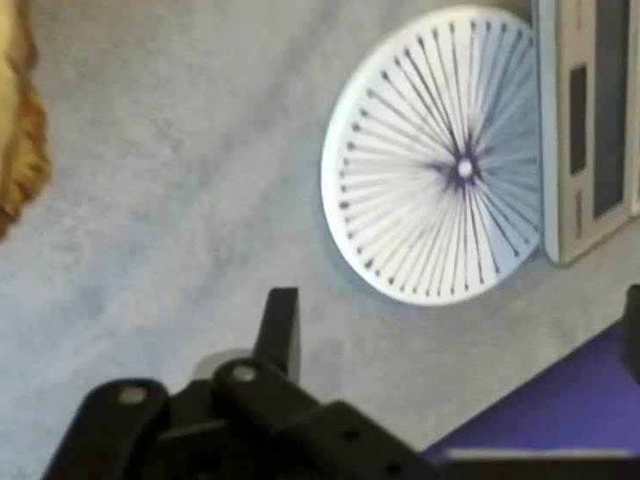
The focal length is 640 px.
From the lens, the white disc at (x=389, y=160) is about 8.2 in away.
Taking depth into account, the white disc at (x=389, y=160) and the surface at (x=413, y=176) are 0.4 in apart.
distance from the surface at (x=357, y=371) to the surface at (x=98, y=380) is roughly 3.6 in
